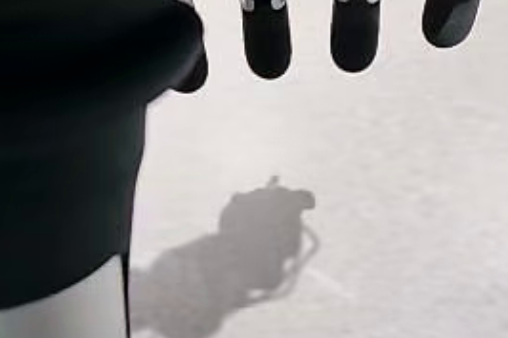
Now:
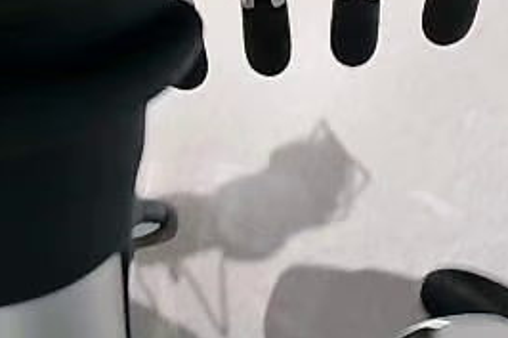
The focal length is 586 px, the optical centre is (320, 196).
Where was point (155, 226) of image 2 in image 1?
hidden
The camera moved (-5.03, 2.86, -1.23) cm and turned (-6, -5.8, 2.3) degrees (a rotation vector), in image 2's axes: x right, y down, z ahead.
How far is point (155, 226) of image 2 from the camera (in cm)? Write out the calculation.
Same point in image 1: hidden, so can't triangulate
Depth by eye ≈ 77.0 cm
